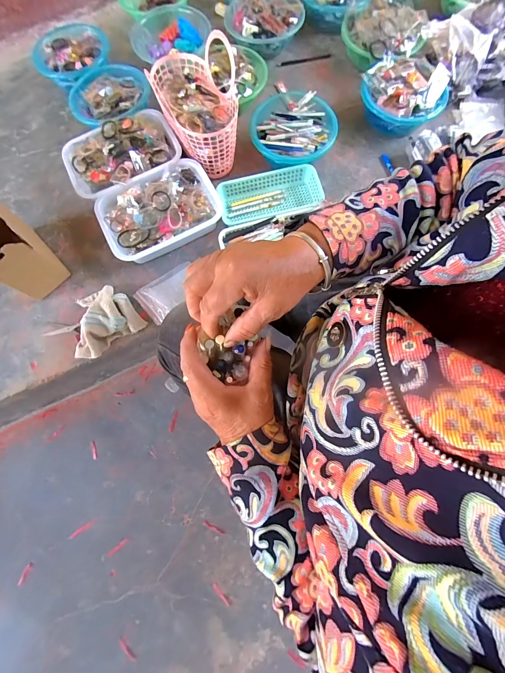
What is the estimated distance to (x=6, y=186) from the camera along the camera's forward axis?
84.3 centimetres

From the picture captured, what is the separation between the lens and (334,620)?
189 mm

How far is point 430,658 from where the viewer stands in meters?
0.13

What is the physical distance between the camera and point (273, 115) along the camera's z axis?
2.591ft

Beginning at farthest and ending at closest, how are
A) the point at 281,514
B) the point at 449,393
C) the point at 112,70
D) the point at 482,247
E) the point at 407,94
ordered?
1. the point at 112,70
2. the point at 407,94
3. the point at 281,514
4. the point at 482,247
5. the point at 449,393

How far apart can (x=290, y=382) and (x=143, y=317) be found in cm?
48.6

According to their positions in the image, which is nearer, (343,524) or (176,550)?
(343,524)

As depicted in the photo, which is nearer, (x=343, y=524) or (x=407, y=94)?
(x=343, y=524)

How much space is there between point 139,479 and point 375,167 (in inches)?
44.02

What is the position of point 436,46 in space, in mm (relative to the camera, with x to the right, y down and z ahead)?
(544, -856, 849)

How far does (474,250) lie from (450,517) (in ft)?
0.46

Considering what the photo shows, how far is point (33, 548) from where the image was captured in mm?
745

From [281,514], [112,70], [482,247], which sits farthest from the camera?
[112,70]

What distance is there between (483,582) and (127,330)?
0.72 m

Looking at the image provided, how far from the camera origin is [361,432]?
19.9 centimetres

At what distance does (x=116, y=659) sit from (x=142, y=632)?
0.264ft

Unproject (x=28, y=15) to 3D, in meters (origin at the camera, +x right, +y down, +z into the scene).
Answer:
(-0.747, -1.073, 0.960)

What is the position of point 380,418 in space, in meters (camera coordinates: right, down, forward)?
(0.083, 0.053, 0.186)

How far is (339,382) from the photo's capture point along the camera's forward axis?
233 mm

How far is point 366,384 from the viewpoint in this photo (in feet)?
0.71

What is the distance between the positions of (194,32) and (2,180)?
0.76 metres

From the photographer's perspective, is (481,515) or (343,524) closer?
(481,515)

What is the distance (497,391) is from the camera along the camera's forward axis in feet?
0.41
